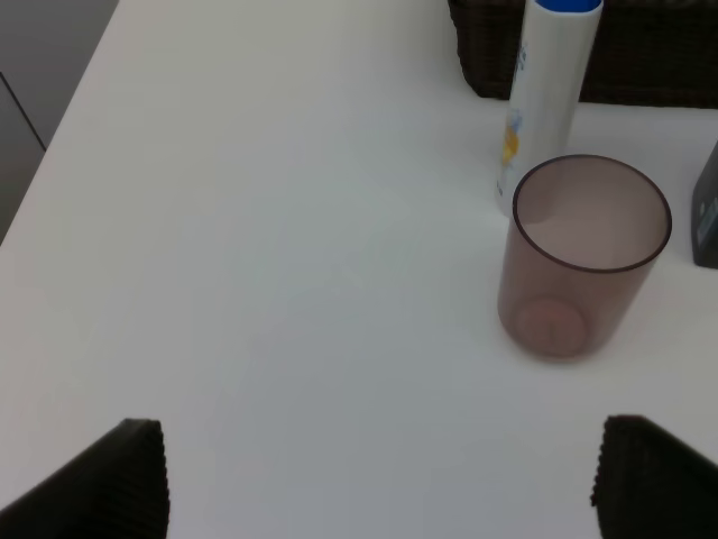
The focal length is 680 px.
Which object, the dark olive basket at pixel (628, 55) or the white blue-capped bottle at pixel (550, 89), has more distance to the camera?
I'd go with the dark olive basket.

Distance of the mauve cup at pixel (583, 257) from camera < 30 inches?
Yes

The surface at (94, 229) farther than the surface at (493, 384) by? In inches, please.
3.3 inches behind.

